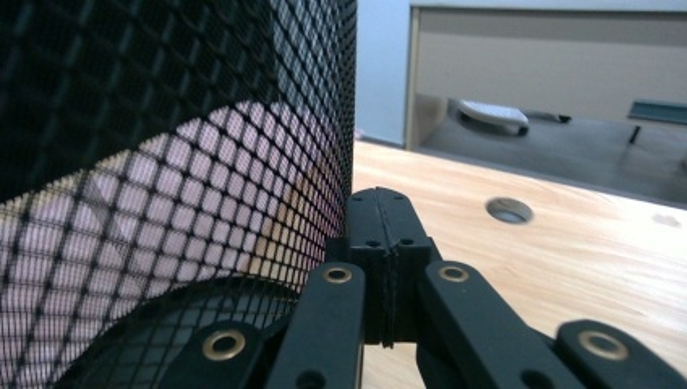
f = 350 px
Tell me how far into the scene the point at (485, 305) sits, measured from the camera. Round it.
6 cm
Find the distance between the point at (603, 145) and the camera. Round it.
173 cm
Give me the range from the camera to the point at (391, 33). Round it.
145 cm
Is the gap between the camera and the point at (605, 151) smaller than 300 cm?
yes
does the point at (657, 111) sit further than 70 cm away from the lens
yes
